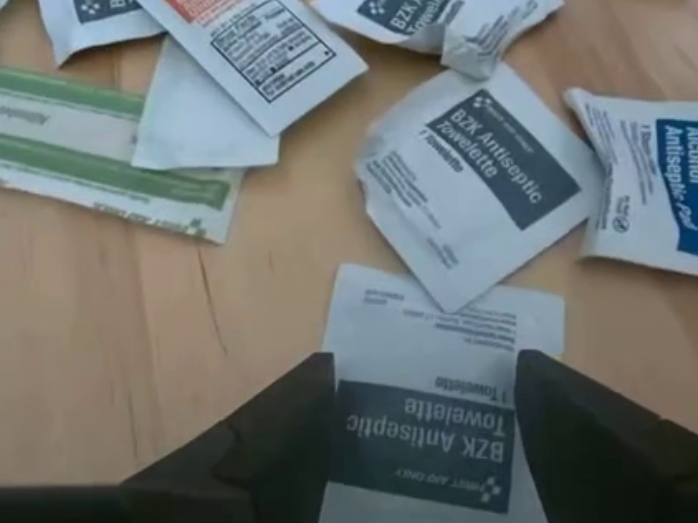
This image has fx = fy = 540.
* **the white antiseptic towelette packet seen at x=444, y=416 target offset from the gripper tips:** 3 mm to the right, then 8 mm down, then 4 mm back.
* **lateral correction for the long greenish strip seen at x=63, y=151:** Left.
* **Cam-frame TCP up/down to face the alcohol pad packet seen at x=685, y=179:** Up.
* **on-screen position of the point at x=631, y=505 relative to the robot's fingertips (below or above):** Below.
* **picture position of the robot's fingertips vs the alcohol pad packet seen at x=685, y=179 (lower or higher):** Lower.
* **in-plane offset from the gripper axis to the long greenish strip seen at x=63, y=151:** 88 mm to the left, then 40 mm up.
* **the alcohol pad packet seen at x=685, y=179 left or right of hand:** Right.
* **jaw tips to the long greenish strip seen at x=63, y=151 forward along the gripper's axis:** 37 mm.
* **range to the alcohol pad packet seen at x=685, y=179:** 127 mm.
